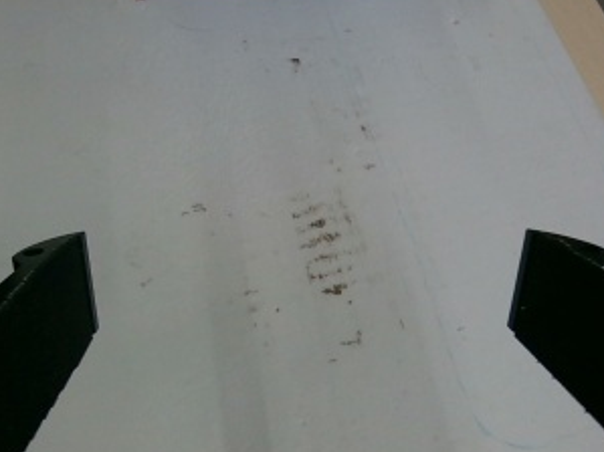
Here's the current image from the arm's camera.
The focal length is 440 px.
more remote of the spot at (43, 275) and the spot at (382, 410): The spot at (382, 410).
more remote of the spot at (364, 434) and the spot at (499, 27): The spot at (499, 27).
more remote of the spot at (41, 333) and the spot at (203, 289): The spot at (203, 289).
